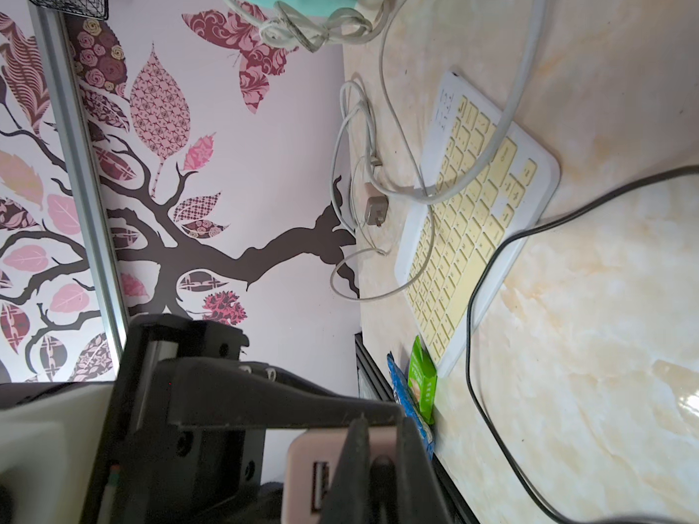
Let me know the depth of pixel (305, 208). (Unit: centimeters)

69.2

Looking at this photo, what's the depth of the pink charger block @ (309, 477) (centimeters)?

10.2

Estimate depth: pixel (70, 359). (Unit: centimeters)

63.2

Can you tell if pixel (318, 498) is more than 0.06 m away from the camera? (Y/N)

Y.

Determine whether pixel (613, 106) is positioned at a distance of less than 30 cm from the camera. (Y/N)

Y.

